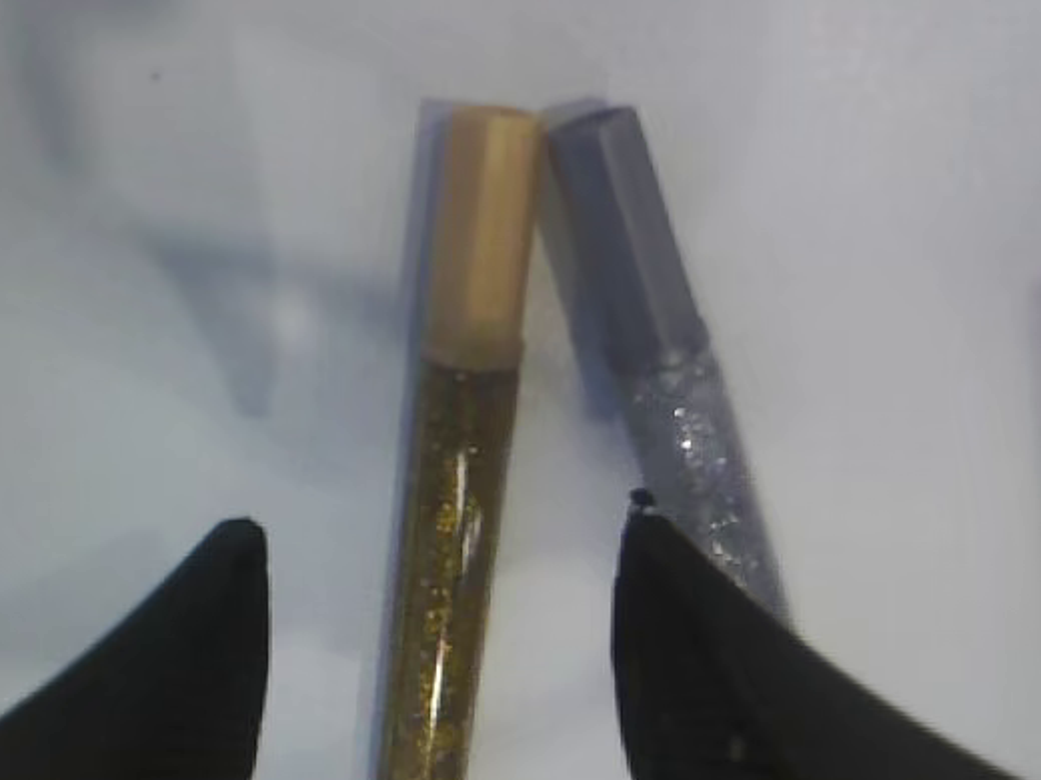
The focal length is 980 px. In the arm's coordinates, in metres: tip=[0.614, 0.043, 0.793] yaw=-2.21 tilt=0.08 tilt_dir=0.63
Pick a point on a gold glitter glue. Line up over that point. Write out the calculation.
Gold glitter glue: at (461, 481)
Spot straight below the gripper: (447, 525)
Gap right in the image ≈ 0.002 m
Gap up in the image ≈ 0.008 m
Image right, in the arm's axes = (cos(yaw), sin(yaw)) = (cos(-2.21), sin(-2.21)) = (-0.597, -0.803)
Image up, in the arm's axes = (-sin(yaw), cos(yaw)) = (0.803, -0.597)
Move = gap right × image right + gap up × image up = 0.002 × (-0.597, -0.803) + 0.008 × (0.803, -0.597) = (0.005, -0.006) m
New position = tip + move = (0.614, 0.043) + (0.005, -0.006) = (0.619, 0.037) m
Distance to move = √(0.005² + (-0.006)²) = 0.008 m
Already lined up (within 0.02 m)? 0.008 < 0.02, so yes
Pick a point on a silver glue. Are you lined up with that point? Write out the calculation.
Silver glue: at (643, 313)
Spot straight below the gripper: (447, 525)
Gap right in the image ≈ 0.025 m
Gap up in the image ≈ 0.031 m
Image right, in the arm's axes = (cos(yaw), sin(yaw)) = (cos(-2.21), sin(-2.21)) = (-0.597, -0.803)
Image up, in the arm's axes = (-sin(yaw), cos(yaw)) = (0.803, -0.597)
Move = gap right × image right + gap up × image up = 0.025 × (-0.597, -0.803) + 0.031 × (0.803, -0.597) = (0.010, -0.039) m
New position = tip + move = (0.614, 0.043) + (0.010, -0.039) = (0.624, 0.004) m
Distance to move = √(0.010² + (-0.039)²) = 0.040 m
Lined up (within 0.02 m)? 0.040 ≥ 0.02, so no
